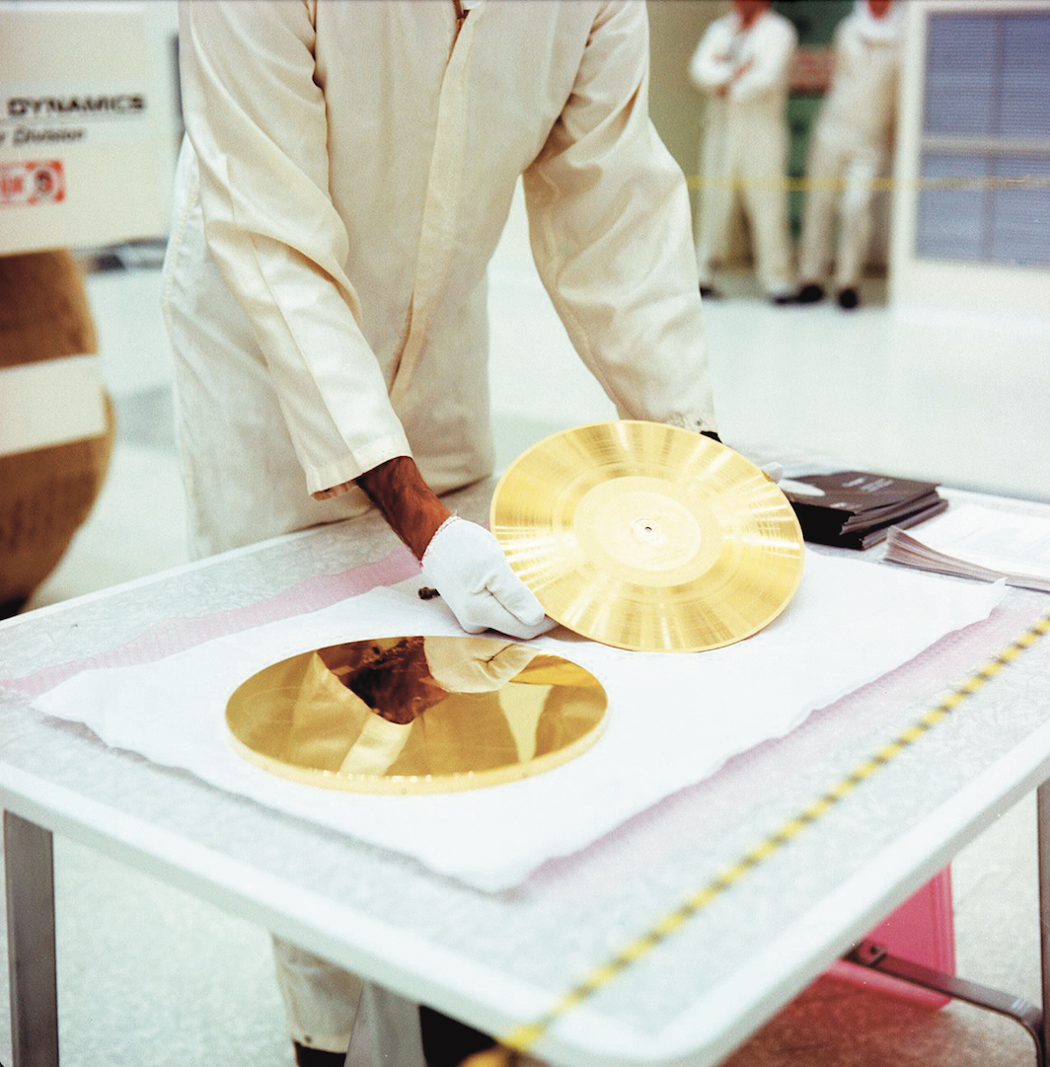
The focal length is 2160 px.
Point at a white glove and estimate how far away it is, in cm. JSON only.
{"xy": [481, 581], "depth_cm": 185.1}
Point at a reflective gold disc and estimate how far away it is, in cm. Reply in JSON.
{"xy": [415, 714], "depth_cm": 167.4}
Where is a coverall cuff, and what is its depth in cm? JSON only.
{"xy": [353, 466], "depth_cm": 198.6}
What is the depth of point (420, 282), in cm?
220.7
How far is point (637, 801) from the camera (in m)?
1.572
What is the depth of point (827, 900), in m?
1.487
